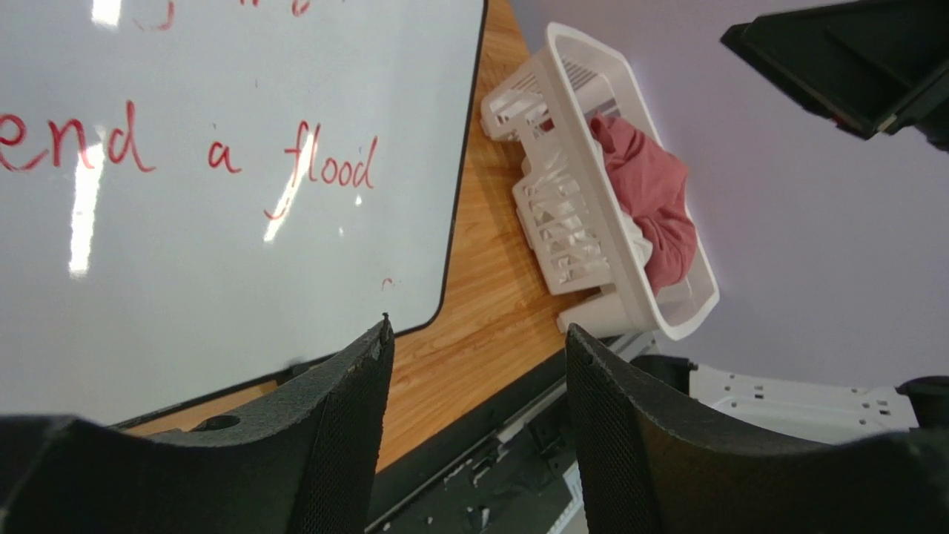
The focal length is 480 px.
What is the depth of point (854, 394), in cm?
46.6
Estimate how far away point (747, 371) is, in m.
0.778
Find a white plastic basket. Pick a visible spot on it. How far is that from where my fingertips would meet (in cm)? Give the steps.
Where the fingertips would meet: at (478, 332), depth ≈ 14.9 cm
White plastic basket: at (581, 205), depth ≈ 57.5 cm
Ahead = object depth - fingertip depth = 57.5 - 14.9 = 42.6 cm
Right of the fingertips ≈ 12.1 cm
Down from the fingertips ≈ -9.8 cm
Straight-line distance = sqrt(ahead^2 + right^2 + down^2) = sqrt(42.6^2 + 12.1^2 + (-9.8)^2) = 45.4 cm
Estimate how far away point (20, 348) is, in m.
0.213
